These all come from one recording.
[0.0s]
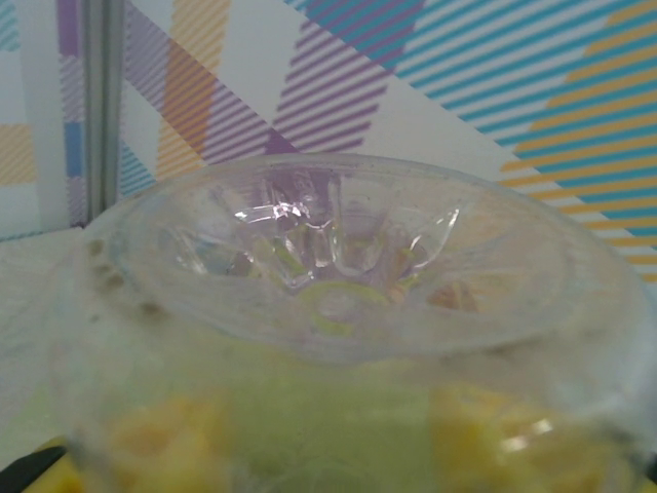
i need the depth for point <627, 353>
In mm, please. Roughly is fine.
185 millimetres
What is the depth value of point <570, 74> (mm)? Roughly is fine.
184 millimetres
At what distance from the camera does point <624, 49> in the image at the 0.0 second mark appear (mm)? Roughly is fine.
168 millimetres
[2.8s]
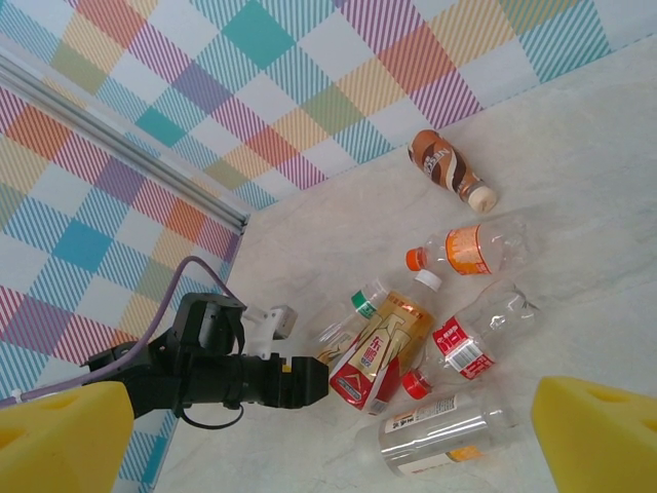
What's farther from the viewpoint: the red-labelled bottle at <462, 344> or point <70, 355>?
Point <70, 355>
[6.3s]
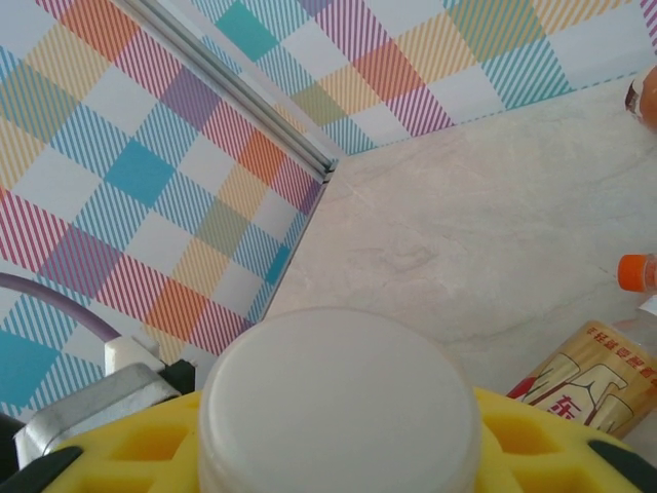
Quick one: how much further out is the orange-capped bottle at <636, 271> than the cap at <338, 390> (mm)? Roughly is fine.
248 millimetres
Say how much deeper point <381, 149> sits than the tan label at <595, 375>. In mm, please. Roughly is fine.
478 millimetres
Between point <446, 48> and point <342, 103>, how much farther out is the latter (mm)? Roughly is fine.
182 millimetres
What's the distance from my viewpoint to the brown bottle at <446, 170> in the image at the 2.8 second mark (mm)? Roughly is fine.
550 millimetres
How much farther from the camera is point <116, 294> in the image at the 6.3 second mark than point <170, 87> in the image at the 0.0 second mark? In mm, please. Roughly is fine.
228 millimetres
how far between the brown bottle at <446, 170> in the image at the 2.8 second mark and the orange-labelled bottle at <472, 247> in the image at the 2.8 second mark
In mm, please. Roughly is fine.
146 millimetres
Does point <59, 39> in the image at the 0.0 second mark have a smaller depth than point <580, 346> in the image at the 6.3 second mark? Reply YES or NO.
NO
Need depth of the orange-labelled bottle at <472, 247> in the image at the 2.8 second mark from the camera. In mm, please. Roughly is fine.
448 millimetres
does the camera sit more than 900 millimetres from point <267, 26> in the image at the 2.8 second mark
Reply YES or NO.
NO
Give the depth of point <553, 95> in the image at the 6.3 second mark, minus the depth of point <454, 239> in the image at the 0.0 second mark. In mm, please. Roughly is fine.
307 millimetres
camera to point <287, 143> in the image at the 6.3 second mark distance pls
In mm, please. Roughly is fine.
863 millimetres
